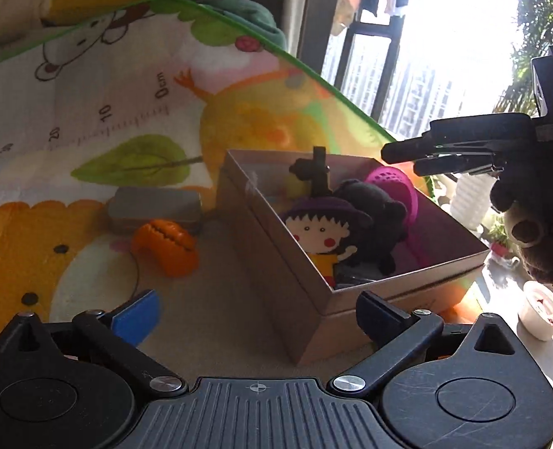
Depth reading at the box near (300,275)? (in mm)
176 millimetres
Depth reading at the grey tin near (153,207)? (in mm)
268 millimetres
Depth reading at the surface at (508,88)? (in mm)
1273 millimetres
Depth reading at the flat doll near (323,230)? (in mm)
241 millimetres
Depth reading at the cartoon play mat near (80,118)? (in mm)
413 millimetres
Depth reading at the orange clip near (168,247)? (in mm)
220 millimetres
